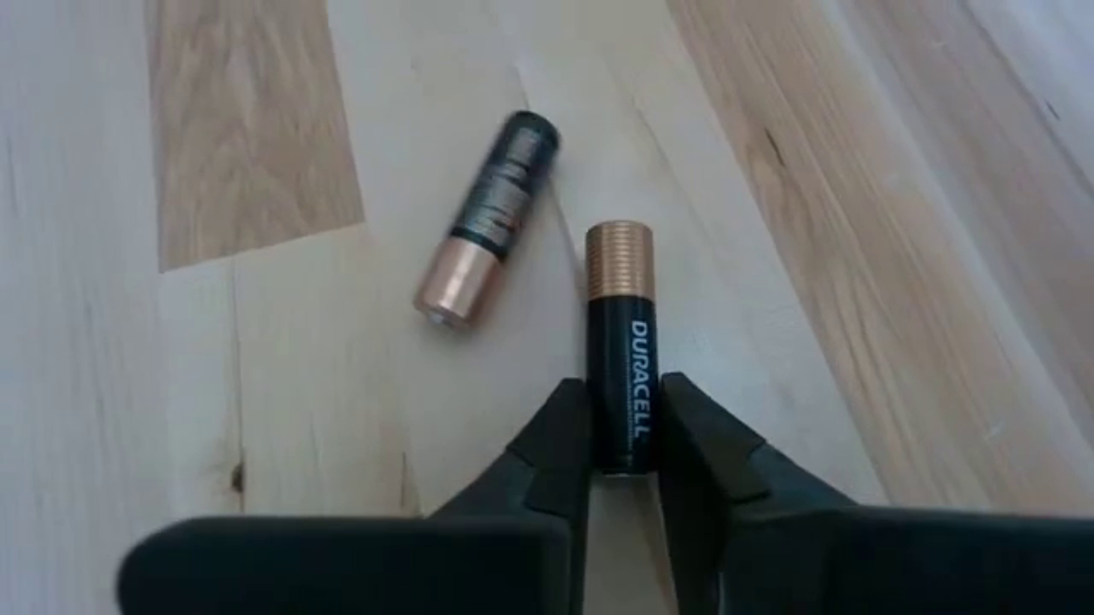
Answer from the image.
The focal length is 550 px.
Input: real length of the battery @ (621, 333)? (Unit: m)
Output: 0.044 m.
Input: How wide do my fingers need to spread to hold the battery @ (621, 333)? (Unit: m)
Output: 0.012 m.
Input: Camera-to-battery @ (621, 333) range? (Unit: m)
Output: 0.095 m.
